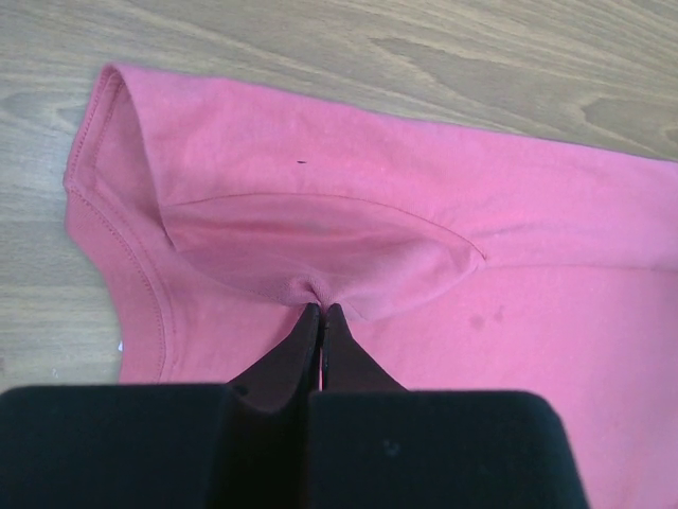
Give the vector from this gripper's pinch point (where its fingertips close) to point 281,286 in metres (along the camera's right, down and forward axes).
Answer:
(-0.028, -0.003, 0.088)

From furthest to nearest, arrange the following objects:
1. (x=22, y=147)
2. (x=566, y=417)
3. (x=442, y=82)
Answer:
1. (x=566, y=417)
2. (x=442, y=82)
3. (x=22, y=147)

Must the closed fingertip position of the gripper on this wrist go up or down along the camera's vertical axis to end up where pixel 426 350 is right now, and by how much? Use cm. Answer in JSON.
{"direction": "down", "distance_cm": 4.9}

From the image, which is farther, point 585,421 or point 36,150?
point 585,421

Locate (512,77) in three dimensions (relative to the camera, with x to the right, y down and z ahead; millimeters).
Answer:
(126, -134, 305)

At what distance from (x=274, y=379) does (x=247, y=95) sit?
0.648ft

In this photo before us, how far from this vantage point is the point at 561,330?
1.179 ft

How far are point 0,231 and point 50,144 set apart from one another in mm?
50

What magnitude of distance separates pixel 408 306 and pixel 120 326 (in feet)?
0.586

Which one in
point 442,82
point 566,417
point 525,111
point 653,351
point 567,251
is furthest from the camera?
point 653,351

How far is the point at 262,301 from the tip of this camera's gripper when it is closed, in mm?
110

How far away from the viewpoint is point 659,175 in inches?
14.87

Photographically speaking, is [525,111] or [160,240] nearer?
[160,240]

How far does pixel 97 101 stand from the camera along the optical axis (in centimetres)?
21.2

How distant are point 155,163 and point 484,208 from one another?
223 millimetres

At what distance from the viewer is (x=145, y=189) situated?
0.732 feet

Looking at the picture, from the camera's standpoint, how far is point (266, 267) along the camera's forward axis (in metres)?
0.237

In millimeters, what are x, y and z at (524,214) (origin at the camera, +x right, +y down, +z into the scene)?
(142, -35, 320)

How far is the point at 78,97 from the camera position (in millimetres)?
210

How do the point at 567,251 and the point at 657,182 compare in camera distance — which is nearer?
the point at 567,251

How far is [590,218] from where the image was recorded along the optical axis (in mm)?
351

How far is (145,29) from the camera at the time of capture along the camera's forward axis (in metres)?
0.217

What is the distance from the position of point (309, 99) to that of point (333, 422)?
0.245 m

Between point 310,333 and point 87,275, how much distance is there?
0.172m

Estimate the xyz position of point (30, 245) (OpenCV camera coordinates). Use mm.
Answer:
(-161, -7, 212)

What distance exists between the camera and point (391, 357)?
30.0 cm

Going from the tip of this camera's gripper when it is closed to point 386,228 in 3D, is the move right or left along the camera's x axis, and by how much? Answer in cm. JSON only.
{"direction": "right", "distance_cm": 3.6}
